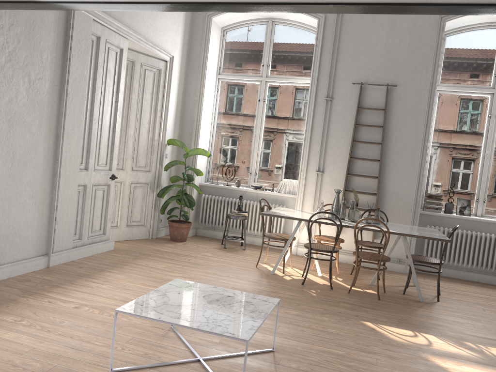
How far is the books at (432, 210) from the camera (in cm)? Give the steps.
Opposite edges: (423, 209), (442, 211)
Actual span ~ 30.0 cm
Span in the image = sqrt((442 - 423)**2 + (211 - 209)**2) = 19 px
Focal length ~ 430 px
Distance from the camera = focal length * actual span / span in the image = 430 * 30.0 / 19 = 678.9 cm
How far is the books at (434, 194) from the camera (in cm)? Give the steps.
Opposite edges: (425, 195), (442, 195)
Actual span ~ 27.4 cm
Span in the image = 442 - 425 = 17 px
Distance from the camera = focal length * actual span / span in the image = 430 * 27.4 / 17 = 693.1 cm
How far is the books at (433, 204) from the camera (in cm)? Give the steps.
Opposite edges: (424, 204), (442, 205)
Actual span ~ 29.3 cm
Span in the image = sqrt((442 - 424)**2 + (205 - 204)**2) = 18 px
Distance from the camera = focal length * actual span / span in the image = 430 * 29.3 / 18 = 699.9 cm
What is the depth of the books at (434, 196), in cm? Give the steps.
Opposite edges: (425, 195), (442, 197)
Actual span ~ 26.9 cm
Span in the image = sqrt((442 - 425)**2 + (197 - 195)**2) = 17 px
Distance from the camera = focal length * actual span / span in the image = 430 * 26.9 / 17 = 680.4 cm
